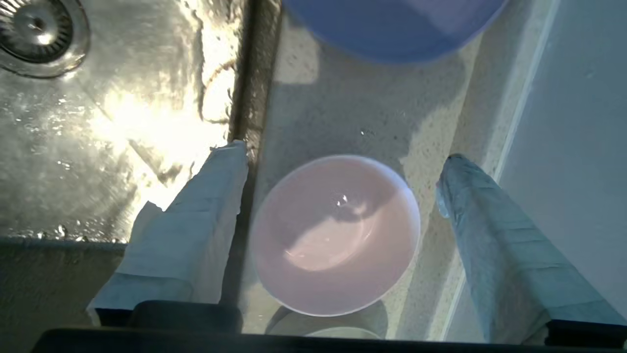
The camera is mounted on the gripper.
[request] Could you check which is nearer to the camera, the point at (55, 174) or the lilac plate at (392, 24)? Reply in plain English.
[reply] Looking at the point at (55, 174) and the lilac plate at (392, 24), what sits nearer the lens is the lilac plate at (392, 24).
[request] Say how much deeper the point at (16, 318) sits than the round bowl at (336, 236). Reply in plain English.
[reply] In this image, the point at (16, 318) is behind the round bowl at (336, 236) by roughly 10.3 centimetres.
[request] Tell me how far into the scene the point at (346, 133) sits, measured from the camera. Reply in plain English.
[reply] The point at (346, 133) lies at roughly 24.7 centimetres from the camera.
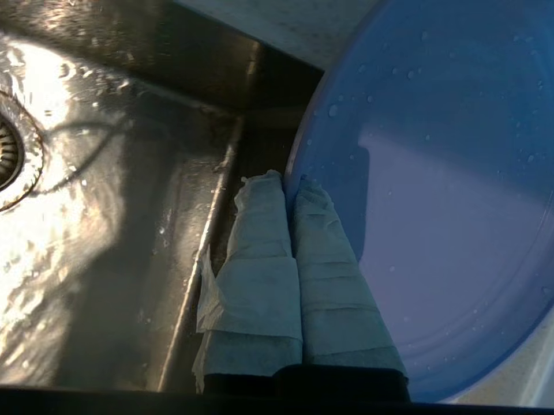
[request] Could you check which is nearer to the camera, the sink at (68, 242) or the point at (184, 52)? Reply in plain English.
[reply] Looking at the sink at (68, 242) and the point at (184, 52), what sits nearer the lens is the point at (184, 52).
[request] Say how much deeper the point at (42, 262) sits than the point at (68, 37). Reply in plain English.
[reply] In this image, the point at (42, 262) is behind the point at (68, 37) by roughly 5.1 centimetres.
[request] Tell me how far into the scene the point at (6, 301) sits, measured from the camera. Reply in plain English.
[reply] The point at (6, 301) lies at roughly 34.7 centimetres from the camera.
